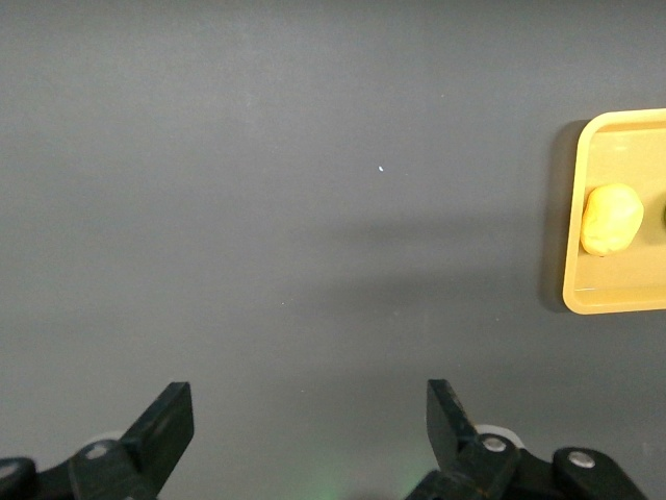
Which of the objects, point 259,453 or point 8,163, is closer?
point 8,163

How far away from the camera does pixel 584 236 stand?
20.39 inches

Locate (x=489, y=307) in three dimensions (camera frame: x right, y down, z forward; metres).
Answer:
(0.216, 0.075, 0.568)

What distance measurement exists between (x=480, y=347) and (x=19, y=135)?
26.23 inches

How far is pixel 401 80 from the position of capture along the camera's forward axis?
48.4 cm

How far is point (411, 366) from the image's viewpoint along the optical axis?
1.934 ft

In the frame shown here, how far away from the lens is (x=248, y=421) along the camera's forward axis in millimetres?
608

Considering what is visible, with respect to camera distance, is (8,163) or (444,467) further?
(8,163)

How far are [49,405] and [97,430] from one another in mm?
77

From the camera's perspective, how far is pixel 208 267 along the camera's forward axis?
1.775 feet

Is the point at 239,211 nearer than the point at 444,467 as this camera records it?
No

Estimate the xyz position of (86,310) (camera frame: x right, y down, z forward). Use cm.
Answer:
(-34.5, 7.8, 55.3)

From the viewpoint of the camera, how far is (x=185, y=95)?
482 mm

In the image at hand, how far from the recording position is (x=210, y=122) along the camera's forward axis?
1.611 ft

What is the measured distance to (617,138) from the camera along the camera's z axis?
0.507m

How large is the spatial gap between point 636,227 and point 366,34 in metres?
0.406

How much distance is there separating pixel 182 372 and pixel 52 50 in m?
0.438
